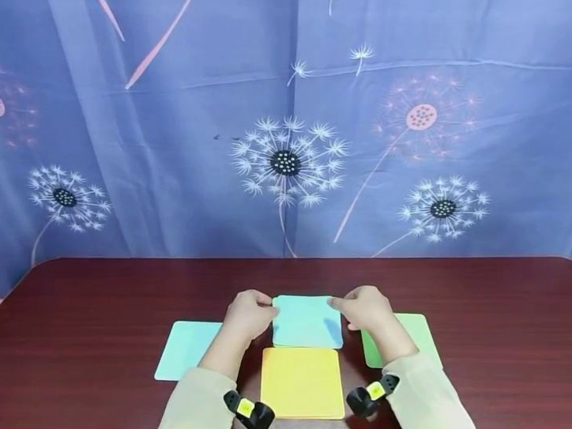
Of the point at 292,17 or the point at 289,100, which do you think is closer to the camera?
the point at 292,17

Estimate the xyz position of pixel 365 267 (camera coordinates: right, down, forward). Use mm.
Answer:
(144, 106, 691)

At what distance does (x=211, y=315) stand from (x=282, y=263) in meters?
0.174

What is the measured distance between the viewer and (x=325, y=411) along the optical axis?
1.521 feet

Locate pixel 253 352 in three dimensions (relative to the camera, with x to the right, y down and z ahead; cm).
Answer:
(-4.5, 21.2, 53.2)

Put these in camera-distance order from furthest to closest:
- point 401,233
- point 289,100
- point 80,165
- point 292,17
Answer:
1. point 401,233
2. point 80,165
3. point 289,100
4. point 292,17

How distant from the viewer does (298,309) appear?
597 millimetres

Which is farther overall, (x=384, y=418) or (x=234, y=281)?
(x=234, y=281)

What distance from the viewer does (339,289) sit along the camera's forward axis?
2.082 feet

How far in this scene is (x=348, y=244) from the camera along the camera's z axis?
0.680 m

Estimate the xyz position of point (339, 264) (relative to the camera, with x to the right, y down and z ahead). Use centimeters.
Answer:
(10.0, 10.2, 70.4)

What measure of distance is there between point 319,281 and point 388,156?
0.261 metres

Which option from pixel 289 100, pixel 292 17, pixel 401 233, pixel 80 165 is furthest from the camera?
pixel 401 233

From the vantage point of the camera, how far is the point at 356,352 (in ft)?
1.757

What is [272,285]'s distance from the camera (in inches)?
25.64

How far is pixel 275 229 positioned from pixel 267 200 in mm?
70

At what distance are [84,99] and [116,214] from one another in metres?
0.216

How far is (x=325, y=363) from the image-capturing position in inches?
20.46

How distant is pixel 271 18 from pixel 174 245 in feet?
1.455

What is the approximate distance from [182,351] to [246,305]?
0.136 m

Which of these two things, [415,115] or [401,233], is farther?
[401,233]

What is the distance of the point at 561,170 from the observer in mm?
594

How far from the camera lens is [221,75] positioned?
476 millimetres
